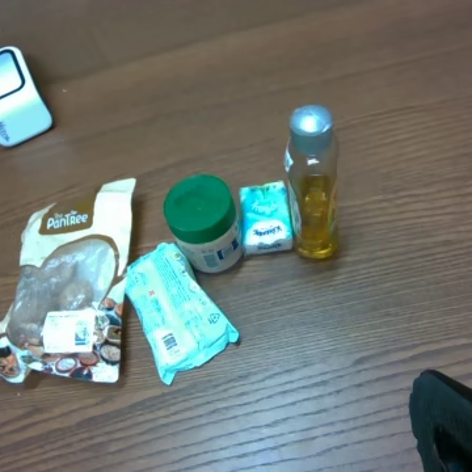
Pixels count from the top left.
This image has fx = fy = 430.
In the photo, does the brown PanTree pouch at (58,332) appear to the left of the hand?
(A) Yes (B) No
A
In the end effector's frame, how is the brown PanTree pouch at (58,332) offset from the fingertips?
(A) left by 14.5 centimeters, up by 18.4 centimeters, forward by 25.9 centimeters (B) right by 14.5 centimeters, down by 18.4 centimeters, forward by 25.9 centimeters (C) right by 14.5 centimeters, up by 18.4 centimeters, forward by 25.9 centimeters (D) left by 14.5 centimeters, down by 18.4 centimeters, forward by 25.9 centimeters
D
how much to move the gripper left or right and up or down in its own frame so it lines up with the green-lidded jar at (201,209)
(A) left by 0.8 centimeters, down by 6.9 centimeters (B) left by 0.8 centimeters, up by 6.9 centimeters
A
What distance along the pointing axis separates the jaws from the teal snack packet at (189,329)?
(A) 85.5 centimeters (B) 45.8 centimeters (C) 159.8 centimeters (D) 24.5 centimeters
D
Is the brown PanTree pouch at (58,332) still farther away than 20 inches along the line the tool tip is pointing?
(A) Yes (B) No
B
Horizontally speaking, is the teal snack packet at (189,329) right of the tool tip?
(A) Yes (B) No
B
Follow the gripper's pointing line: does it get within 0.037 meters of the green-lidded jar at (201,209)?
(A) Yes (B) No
B
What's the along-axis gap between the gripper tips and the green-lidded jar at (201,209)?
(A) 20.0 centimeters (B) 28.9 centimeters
B
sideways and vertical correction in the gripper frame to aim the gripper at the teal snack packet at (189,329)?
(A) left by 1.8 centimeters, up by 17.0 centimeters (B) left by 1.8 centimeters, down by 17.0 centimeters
B
